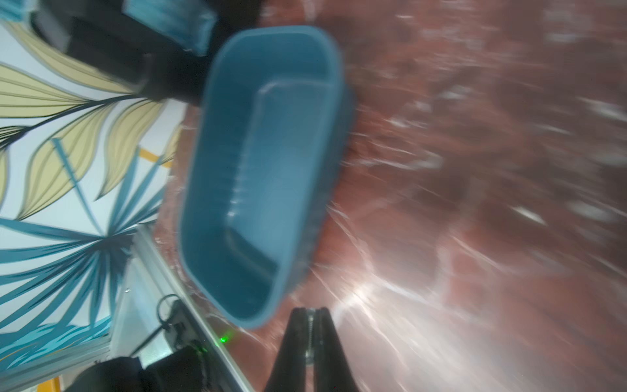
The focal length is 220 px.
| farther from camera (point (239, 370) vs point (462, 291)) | point (239, 370) |
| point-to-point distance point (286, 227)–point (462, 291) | 167 millimeters |
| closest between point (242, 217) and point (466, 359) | point (466, 359) |
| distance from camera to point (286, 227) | 250 millimeters |
